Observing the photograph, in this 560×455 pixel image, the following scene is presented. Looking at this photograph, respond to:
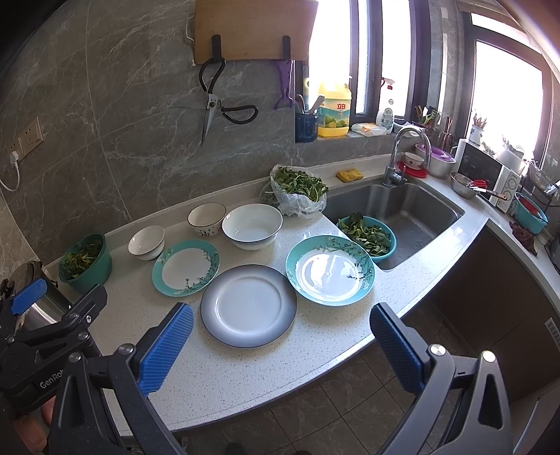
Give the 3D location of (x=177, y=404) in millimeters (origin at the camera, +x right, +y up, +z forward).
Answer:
(-194, -308, 284)

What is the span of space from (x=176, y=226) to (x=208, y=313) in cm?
35.0

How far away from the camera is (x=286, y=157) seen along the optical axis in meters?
0.712

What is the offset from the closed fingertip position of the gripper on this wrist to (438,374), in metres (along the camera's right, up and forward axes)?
(0.057, -0.012, -0.079)

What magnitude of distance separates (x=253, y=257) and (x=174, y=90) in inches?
19.90

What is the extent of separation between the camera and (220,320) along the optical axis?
40.8 cm

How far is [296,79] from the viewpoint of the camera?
2.042 ft

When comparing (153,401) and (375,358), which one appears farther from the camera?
(375,358)

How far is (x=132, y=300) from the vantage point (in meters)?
0.433

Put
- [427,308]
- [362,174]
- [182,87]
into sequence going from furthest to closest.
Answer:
1. [427,308]
2. [362,174]
3. [182,87]

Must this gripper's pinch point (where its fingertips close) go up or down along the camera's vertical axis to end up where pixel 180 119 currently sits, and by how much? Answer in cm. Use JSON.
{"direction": "up", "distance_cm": 37.6}

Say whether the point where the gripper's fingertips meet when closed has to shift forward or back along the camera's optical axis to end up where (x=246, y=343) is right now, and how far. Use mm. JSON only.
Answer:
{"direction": "forward", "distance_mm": 244}

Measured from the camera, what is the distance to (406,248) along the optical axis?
84.0 centimetres

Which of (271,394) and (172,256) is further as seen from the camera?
(172,256)

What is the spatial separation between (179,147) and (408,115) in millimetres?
1232

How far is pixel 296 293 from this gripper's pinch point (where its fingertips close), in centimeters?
33.4

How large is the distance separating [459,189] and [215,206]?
3.732 ft

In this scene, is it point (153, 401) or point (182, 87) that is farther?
point (182, 87)

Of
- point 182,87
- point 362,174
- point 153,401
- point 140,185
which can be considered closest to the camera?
point 153,401

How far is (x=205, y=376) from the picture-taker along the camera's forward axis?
1.092 feet

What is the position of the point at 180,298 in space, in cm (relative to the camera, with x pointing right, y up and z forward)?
(-23.4, -13.2, 45.2)

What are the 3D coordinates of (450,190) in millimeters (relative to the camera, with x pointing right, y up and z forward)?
(875, 268, 809)

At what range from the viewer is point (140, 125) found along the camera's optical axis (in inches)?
16.45

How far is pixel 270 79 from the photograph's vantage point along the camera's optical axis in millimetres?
503

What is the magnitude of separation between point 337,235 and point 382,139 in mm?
648

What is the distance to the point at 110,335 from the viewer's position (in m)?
0.353

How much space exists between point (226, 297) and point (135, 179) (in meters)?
0.439
